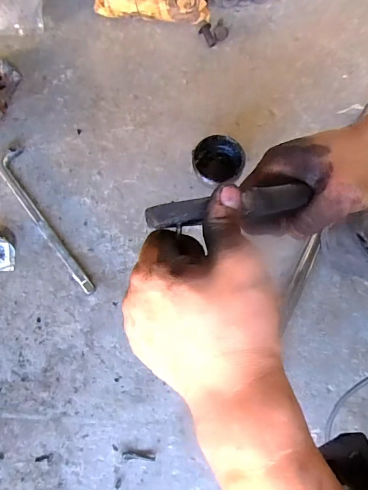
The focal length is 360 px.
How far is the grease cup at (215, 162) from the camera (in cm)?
50.0
